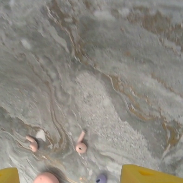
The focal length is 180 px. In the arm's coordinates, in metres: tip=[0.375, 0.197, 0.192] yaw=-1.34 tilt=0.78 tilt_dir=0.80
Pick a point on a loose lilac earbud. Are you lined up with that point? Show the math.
Loose lilac earbud: at (100, 182)
Going straight down, the gripper lands at: (129, 151)
Gap right in the picture ≈ -0.041 m
Gap up in the picture ≈ -0.042 m
Picture right, in the arm's axes = (cos(yaw), sin(yaw)) = (cos(-1.34), sin(-1.34)) = (0.229, -0.973)
Picture up, in the arm's axes = (-sin(yaw), cos(yaw)) = (0.973, 0.229)
Move = gap right × picture right + gap up × picture up = -0.041 × (0.229, -0.973) + (-0.042) × (0.973, 0.229) = (-0.050, 0.030) m
New position = tip + move = (0.375, 0.197) + (-0.050, 0.030) = (0.325, 0.227) m
Distance to move = √((-0.050)² + 0.030²) = 0.058 m
Lined up (within 0.02 m)? 0.058 ≥ 0.02, so no
